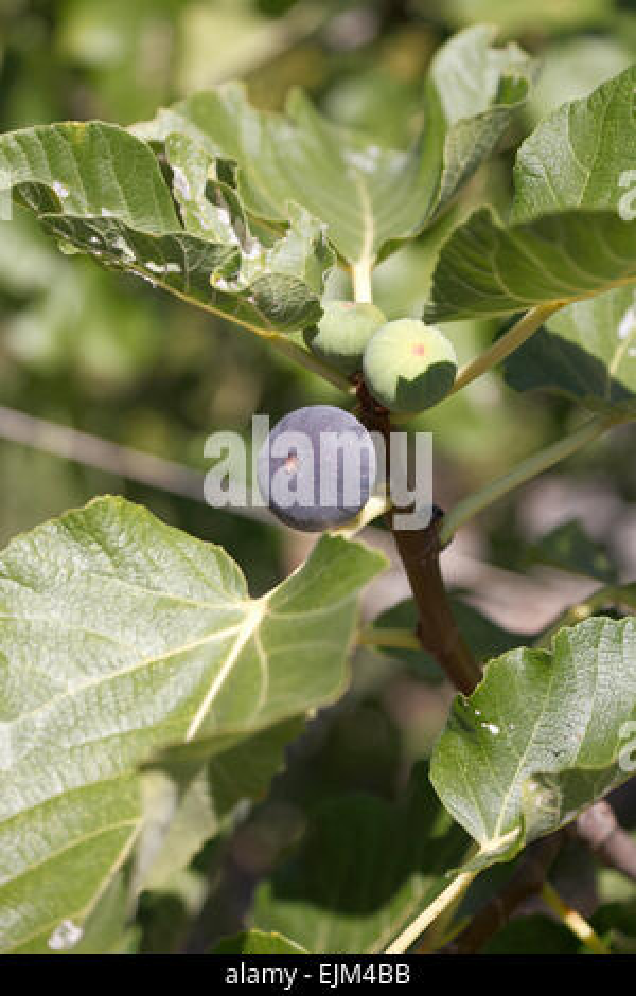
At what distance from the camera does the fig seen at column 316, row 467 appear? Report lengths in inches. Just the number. 22
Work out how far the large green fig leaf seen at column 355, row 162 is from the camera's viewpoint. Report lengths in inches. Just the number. 31
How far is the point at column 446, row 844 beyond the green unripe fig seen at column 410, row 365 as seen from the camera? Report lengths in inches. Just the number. 7
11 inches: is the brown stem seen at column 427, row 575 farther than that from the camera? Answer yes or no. Yes
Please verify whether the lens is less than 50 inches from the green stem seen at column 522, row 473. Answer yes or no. Yes
